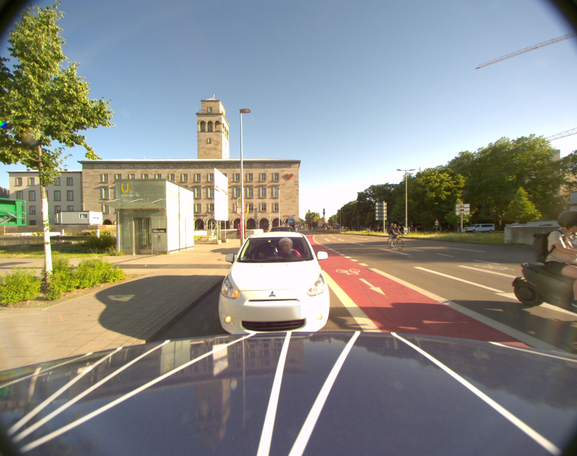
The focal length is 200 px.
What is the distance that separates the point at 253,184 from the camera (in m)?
55.6

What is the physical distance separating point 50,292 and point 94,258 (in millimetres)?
7632

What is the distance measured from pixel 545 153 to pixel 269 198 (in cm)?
6940

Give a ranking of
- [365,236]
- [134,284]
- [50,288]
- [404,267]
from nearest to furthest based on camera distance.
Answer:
[50,288], [134,284], [404,267], [365,236]

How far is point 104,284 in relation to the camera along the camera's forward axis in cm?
547

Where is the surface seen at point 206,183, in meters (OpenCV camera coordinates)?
(-22.85, -12.71, 55.50)

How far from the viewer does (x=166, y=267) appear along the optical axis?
818 centimetres

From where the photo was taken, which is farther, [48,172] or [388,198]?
[388,198]

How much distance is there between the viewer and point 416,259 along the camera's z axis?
9.64 metres

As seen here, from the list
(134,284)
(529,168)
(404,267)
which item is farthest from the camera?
(529,168)

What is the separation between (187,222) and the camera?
13.8m

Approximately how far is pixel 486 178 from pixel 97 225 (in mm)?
97591

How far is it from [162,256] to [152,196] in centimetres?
336

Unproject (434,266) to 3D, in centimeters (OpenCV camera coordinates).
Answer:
(574, 143, 805)

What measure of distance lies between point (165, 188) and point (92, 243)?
7191 millimetres

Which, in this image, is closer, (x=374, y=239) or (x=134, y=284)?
(x=134, y=284)

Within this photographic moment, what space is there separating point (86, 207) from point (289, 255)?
75265 millimetres

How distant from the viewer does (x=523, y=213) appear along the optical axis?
26.1 m

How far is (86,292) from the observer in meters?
4.93

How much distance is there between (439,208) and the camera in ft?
166

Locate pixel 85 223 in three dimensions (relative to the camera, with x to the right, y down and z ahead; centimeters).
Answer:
(-4464, -147, 4432)

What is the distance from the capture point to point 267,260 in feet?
15.3

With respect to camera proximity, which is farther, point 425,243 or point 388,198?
point 388,198
